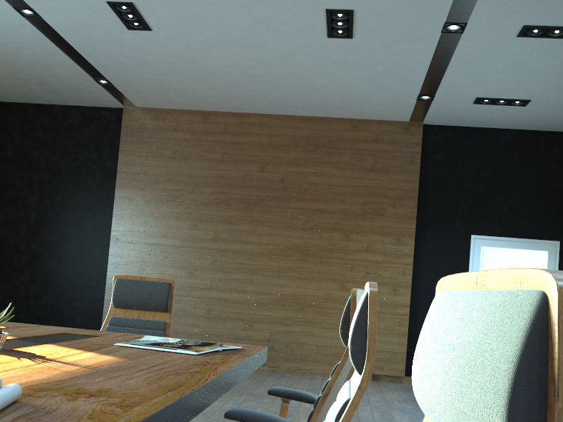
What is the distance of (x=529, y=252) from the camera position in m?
9.24

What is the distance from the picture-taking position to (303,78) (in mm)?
8050

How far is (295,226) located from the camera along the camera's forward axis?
946 cm

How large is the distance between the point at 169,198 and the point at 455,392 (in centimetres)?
915

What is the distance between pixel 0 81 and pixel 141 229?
2.81 meters

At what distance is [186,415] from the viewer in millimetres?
1675

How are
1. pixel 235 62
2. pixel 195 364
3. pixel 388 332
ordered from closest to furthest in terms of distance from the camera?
pixel 195 364
pixel 235 62
pixel 388 332

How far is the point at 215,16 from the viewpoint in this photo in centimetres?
650

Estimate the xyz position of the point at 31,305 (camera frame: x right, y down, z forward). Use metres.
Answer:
(-3.78, 1.42, 9.78)

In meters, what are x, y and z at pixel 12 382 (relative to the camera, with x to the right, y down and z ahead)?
(-0.68, 0.43, 1.62)

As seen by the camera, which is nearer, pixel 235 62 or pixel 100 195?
pixel 235 62

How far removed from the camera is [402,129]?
31.2ft

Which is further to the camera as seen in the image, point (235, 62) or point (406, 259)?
point (406, 259)

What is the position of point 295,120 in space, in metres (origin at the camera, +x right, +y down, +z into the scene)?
(0.21, -1.31, 9.68)

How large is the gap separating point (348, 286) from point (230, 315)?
174 centimetres

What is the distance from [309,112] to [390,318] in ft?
10.3

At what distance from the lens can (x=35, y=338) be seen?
2.84m

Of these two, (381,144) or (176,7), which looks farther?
(381,144)

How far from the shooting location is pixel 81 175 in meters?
9.98

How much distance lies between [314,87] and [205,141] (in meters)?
2.13

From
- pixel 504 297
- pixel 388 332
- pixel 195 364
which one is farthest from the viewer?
pixel 388 332

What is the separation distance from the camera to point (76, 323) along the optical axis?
9.67m

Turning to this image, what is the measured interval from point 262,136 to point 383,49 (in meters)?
3.08
